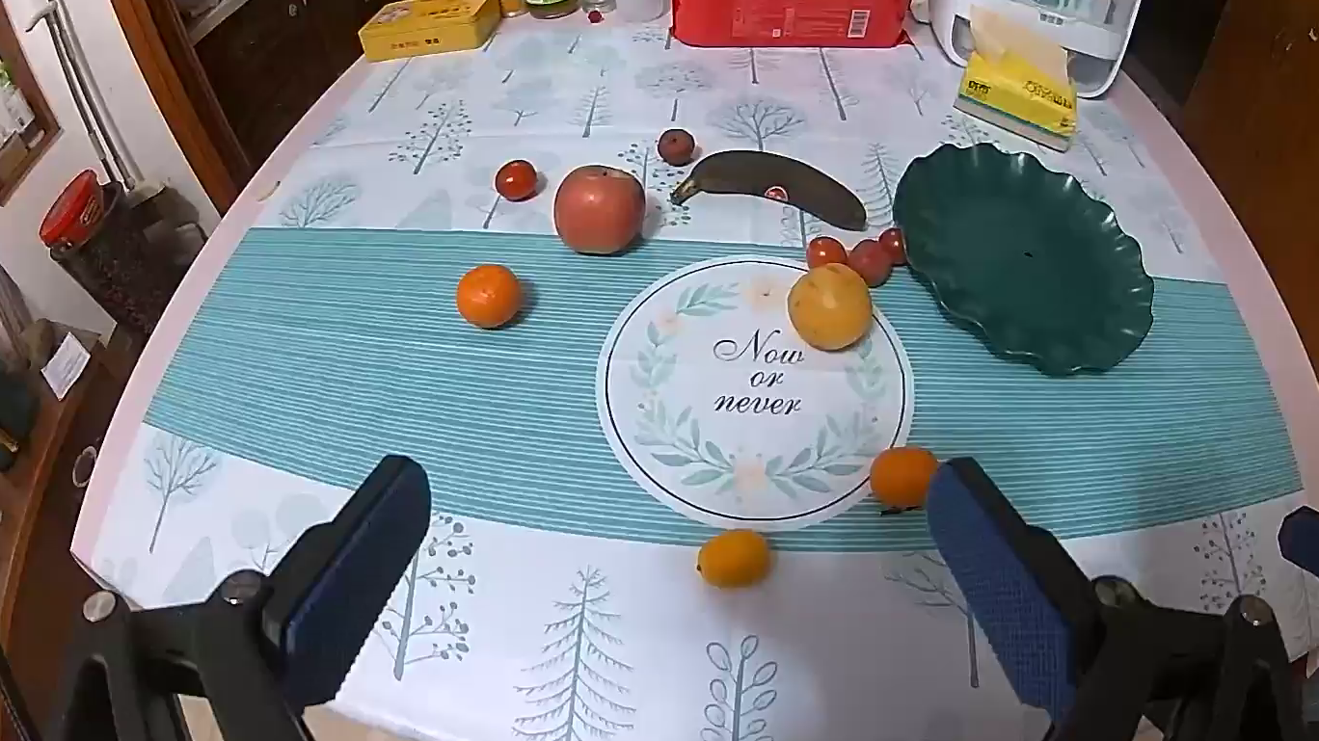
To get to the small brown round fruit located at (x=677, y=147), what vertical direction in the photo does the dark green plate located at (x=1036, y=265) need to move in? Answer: up
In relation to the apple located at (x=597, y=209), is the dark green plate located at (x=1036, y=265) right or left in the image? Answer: right
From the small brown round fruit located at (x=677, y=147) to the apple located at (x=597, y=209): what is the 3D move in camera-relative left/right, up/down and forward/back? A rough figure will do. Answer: 56mm to the left, 65mm down, 84mm back
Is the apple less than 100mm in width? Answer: yes
